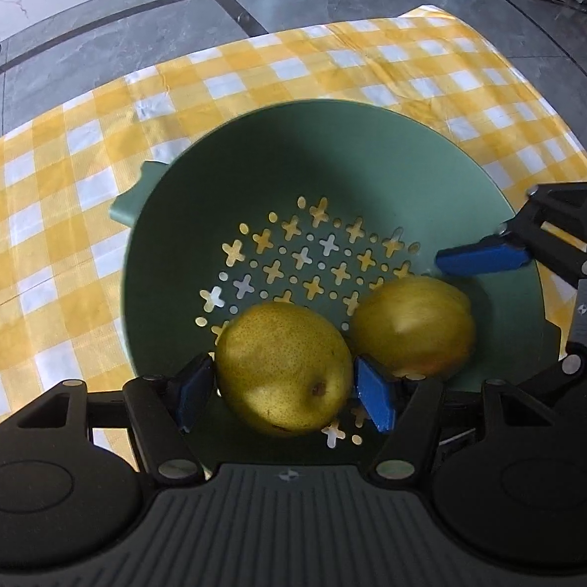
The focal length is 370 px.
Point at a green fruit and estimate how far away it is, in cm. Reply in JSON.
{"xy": [284, 364], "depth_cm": 13.2}
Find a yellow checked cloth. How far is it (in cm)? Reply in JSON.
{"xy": [6, 257], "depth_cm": 21.2}
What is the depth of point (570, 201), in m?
0.132
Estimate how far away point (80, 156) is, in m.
0.246
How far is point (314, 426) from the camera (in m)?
0.136
